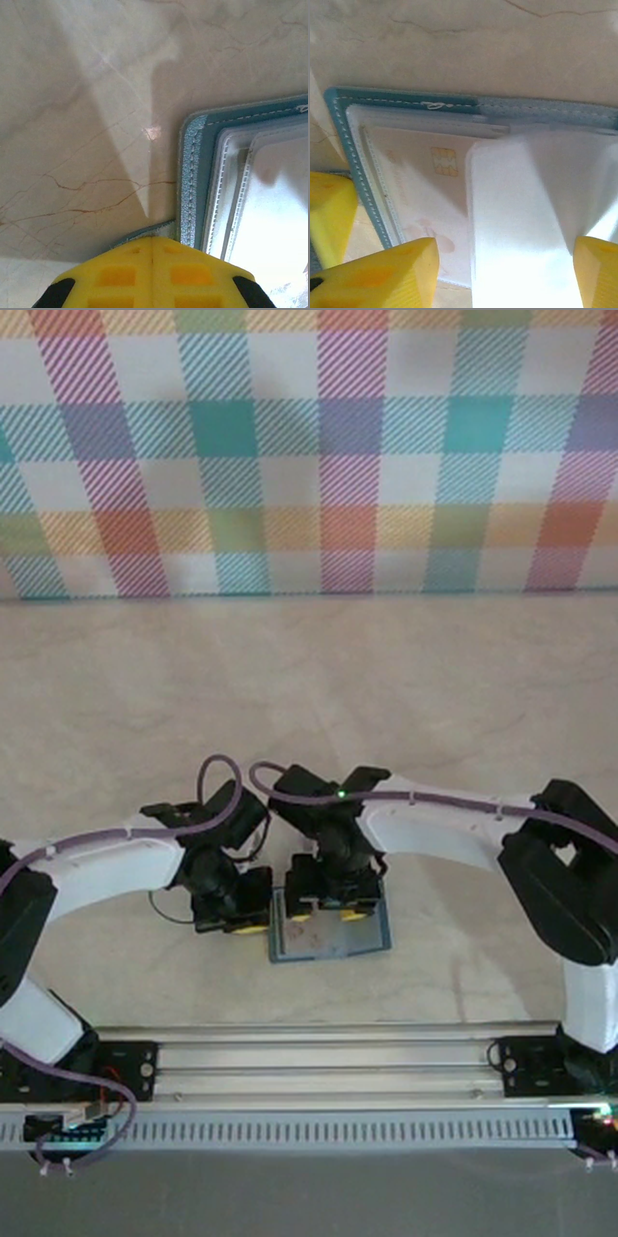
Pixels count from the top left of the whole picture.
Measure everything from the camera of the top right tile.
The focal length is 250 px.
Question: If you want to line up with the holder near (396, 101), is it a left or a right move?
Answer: Left

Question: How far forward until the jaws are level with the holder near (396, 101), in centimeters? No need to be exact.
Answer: 2 cm

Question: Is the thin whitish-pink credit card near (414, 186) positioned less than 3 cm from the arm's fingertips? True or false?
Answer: False

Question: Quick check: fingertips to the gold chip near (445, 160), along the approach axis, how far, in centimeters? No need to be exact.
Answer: 1 cm

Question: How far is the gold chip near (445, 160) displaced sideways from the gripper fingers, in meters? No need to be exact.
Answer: 0.02 m to the left

